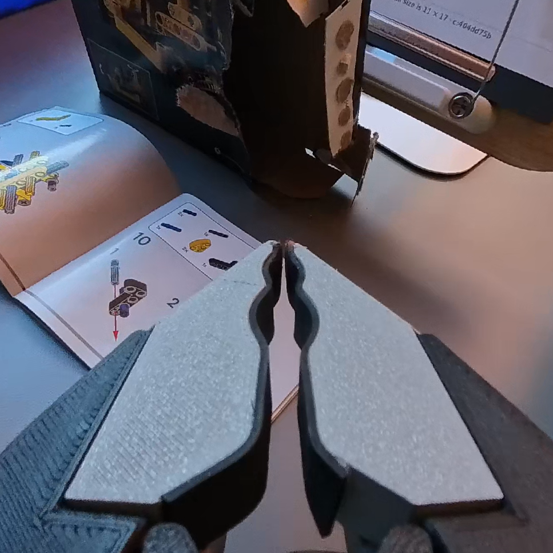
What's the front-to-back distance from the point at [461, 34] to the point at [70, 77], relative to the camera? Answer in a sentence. The additional distance from the camera to the point at [70, 77], beyond the point at [461, 34], is 9.6 cm.
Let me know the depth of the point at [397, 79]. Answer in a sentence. The point at [397, 79] has a depth from the camera of 23.0 cm.
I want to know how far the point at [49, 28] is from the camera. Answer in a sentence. Along the camera's viewing axis, the point at [49, 28] is 36.6 cm out.
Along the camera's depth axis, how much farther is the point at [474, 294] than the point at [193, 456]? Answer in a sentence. Seen from the camera, the point at [474, 294] lies further off than the point at [193, 456] by about 17.0 cm.
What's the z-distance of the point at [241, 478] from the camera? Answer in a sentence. In camera coordinates, the point at [241, 478] has a depth of 6.9 cm.
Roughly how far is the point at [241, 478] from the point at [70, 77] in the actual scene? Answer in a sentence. Going straight from the point at [241, 478] to the point at [70, 77] covers 33.4 cm.
